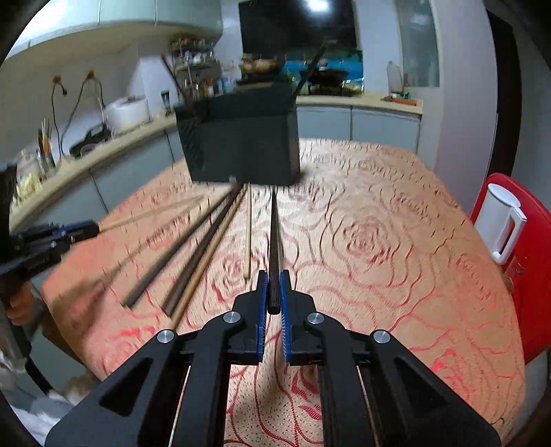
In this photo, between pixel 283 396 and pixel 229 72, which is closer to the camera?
pixel 283 396

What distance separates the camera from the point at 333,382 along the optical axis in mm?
43

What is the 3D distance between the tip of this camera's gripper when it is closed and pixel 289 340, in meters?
0.065

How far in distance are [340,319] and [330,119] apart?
108.1cm

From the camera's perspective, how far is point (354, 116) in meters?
0.934

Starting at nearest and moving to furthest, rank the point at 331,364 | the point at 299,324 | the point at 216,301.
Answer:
the point at 331,364 < the point at 299,324 < the point at 216,301

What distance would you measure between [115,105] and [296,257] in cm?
126.4

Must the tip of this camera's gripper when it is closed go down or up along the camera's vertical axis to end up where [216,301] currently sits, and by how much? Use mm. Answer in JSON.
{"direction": "down", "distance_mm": 31}

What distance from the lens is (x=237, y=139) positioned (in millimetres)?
309

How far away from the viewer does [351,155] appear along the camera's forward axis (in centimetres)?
44.1

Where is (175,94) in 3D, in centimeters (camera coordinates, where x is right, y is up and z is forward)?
(-71.3, 95.2, 120.3)

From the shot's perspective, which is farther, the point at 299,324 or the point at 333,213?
the point at 333,213

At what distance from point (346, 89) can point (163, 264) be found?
162.7 centimetres

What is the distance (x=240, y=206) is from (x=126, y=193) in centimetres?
68.5

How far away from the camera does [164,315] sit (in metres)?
0.165

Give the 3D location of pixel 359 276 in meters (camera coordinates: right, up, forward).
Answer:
(0.080, -0.048, 0.184)

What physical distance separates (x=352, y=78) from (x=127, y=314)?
68.03 inches

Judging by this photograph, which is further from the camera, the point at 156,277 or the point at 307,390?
the point at 156,277

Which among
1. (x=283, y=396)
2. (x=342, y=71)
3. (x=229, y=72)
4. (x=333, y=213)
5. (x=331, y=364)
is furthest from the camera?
(x=229, y=72)

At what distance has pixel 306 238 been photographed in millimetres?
236

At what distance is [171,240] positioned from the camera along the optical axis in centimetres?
25.3

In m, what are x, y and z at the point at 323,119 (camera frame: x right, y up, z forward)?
(0.265, 0.563, 1.002)

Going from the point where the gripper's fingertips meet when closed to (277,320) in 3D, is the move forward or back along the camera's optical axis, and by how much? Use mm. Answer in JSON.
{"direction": "forward", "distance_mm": 29}

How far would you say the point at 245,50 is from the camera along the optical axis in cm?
119.0

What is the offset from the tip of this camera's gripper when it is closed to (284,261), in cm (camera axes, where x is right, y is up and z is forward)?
(0.9, 0.1, 8.2)

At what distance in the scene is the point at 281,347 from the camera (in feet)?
0.455

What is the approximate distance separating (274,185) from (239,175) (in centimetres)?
6.5
